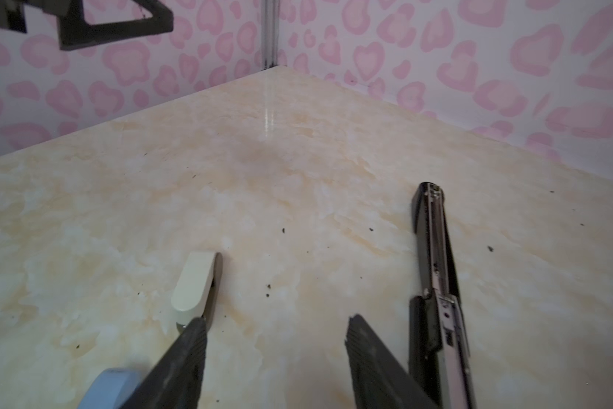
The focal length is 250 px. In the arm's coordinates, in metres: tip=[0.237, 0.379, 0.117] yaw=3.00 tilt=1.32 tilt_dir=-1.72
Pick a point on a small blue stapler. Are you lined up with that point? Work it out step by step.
Small blue stapler: at (103, 388)
Spot straight below the gripper: (271, 402)
Gap right in the picture ≈ -0.102 m
Gap up in the picture ≈ 0.002 m
Picture right, in the arm's axes = (cos(yaw), sin(yaw)) = (cos(3.00), sin(3.00)) = (-0.990, 0.141)
Picture up, in the arm's axes = (-sin(yaw), cos(yaw)) = (-0.141, -0.990)
Move = gap right × picture right + gap up × picture up = -0.102 × (-0.990, 0.141) + 0.002 × (-0.141, -0.990) = (0.101, -0.016) m
New position = tip + move = (0.237, 0.379) + (0.101, -0.016) = (0.338, 0.363) m
Distance to move = √(0.101² + (-0.016)²) = 0.102 m
Lined up (within 0.02 m)? 0.102 ≥ 0.02, so no
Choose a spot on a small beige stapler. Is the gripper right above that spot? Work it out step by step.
Small beige stapler: at (193, 286)
Spot straight below the gripper: (271, 402)
Gap right in the picture ≈ -0.059 m
Gap up in the picture ≈ 0.058 m
Picture right, in the arm's axes = (cos(yaw), sin(yaw)) = (cos(3.00), sin(3.00)) = (-0.990, 0.141)
Picture up, in the arm's axes = (-sin(yaw), cos(yaw)) = (-0.141, -0.990)
Move = gap right × picture right + gap up × picture up = -0.059 × (-0.990, 0.141) + 0.058 × (-0.141, -0.990) = (0.050, -0.066) m
New position = tip + move = (0.237, 0.379) + (0.050, -0.066) = (0.287, 0.313) m
Distance to move = √(0.050² + (-0.066)²) = 0.083 m
Lined up (within 0.02 m)? 0.083 ≥ 0.02, so no
